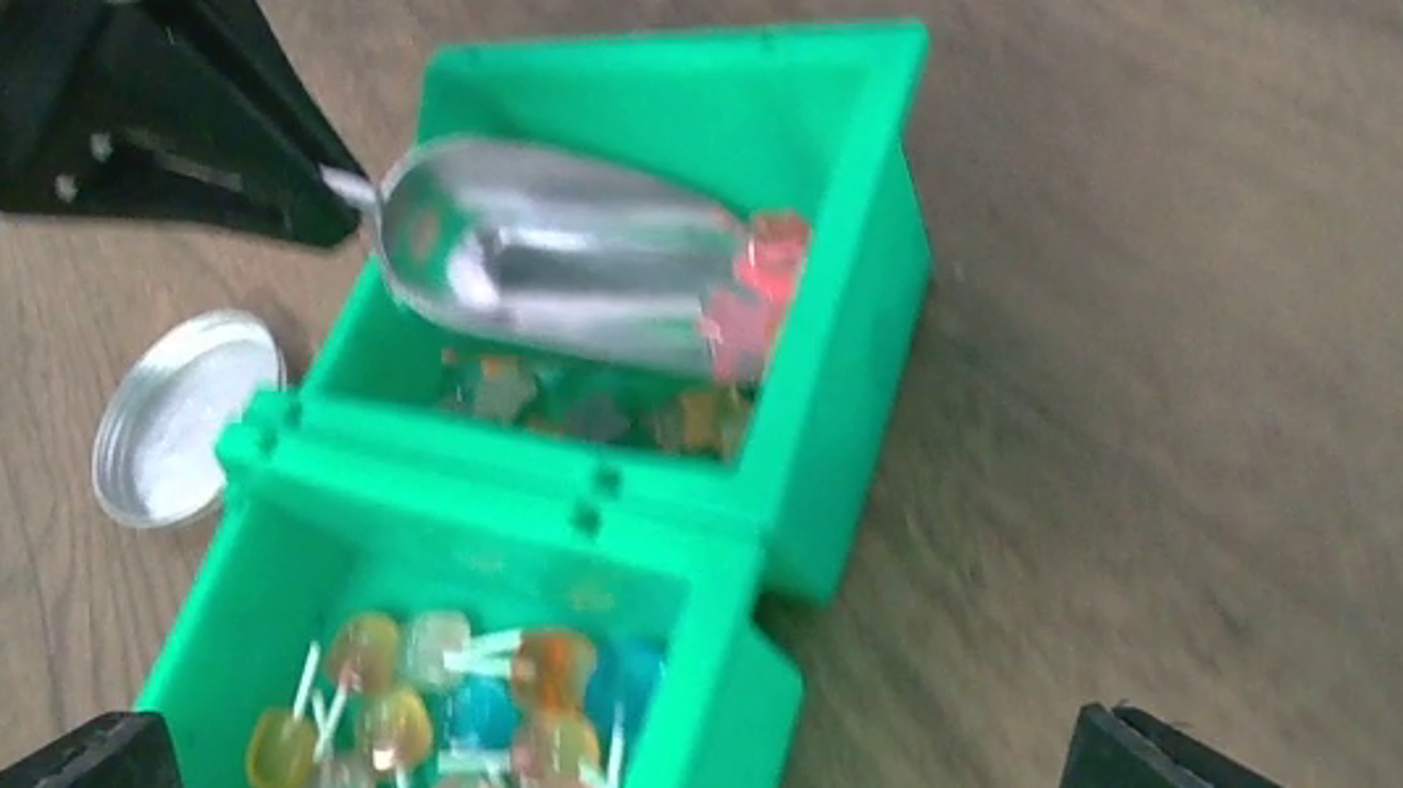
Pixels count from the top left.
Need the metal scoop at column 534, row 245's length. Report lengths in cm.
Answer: 9.3 centimeters
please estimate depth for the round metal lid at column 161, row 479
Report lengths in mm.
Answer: 374 millimeters
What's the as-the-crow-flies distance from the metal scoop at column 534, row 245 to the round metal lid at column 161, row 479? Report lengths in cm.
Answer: 19.0 centimeters
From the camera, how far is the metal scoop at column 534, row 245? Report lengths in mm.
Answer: 270 millimeters
